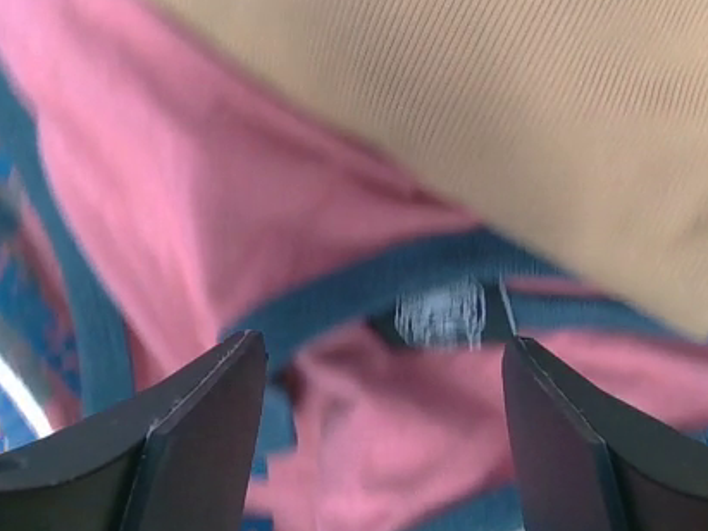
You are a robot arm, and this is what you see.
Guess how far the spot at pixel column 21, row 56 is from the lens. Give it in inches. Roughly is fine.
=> 9in
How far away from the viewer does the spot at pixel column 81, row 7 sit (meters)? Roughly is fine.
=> 0.21m
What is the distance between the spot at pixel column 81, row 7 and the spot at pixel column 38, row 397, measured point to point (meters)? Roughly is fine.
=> 0.14m
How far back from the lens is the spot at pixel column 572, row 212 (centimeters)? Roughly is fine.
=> 15cm
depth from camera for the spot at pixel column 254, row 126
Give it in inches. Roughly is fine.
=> 7in
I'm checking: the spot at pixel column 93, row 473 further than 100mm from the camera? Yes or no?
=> no
